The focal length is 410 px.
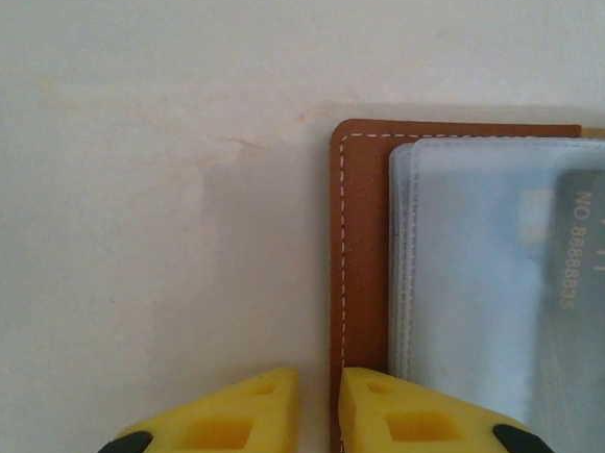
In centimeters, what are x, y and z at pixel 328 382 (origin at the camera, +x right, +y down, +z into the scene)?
(0.6, 3.6, 9.3)

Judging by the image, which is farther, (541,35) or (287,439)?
(541,35)

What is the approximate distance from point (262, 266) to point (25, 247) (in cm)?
4.8

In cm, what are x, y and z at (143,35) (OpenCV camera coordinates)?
(-3.2, -3.8, 8.3)

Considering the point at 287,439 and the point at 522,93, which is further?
the point at 522,93

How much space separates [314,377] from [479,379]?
3.6 cm

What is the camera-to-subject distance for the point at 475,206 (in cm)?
8.1

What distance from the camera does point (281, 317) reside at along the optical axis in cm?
9.0

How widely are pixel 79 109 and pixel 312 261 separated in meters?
0.057

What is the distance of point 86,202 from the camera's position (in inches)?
3.35

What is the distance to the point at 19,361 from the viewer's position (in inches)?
3.41

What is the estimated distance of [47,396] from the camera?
0.088 meters

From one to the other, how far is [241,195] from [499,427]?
63 mm

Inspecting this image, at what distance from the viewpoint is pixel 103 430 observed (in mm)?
89

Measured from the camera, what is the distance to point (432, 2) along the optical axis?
0.287 ft

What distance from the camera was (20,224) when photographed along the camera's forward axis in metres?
0.084

